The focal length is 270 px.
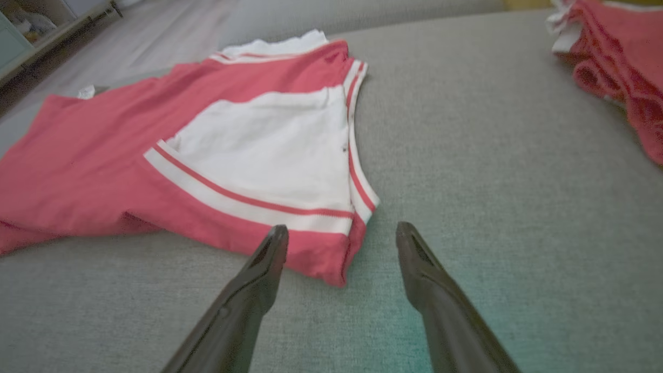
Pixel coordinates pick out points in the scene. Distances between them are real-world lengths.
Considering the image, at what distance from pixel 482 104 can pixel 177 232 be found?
227 mm

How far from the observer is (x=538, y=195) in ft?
0.482

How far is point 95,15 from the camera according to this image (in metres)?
2.374

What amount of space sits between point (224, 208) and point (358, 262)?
0.083m

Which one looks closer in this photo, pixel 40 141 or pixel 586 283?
pixel 586 283

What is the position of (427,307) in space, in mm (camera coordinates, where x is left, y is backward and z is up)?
(-28, -75, -36)

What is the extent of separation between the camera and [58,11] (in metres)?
1.937

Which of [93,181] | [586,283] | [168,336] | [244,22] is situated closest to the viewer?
[586,283]

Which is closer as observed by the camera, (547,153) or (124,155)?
(547,153)

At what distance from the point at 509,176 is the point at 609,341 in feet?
0.305

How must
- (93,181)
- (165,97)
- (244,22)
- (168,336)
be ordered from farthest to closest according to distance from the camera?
(244,22)
(165,97)
(93,181)
(168,336)

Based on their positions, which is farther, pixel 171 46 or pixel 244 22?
pixel 171 46

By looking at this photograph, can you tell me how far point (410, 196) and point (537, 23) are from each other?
26.8 cm

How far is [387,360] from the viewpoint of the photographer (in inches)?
4.51

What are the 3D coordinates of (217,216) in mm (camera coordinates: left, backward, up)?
(65, -153, -18)

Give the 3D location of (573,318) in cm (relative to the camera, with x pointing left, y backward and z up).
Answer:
(-11.0, -11.0, -6.0)

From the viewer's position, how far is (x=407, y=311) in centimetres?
12.4

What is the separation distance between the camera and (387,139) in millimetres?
192

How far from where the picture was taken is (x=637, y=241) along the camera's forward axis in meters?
0.123

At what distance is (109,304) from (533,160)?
10.90 inches

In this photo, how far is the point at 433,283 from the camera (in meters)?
0.077

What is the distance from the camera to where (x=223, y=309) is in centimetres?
6.9

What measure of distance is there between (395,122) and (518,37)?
6.80 inches
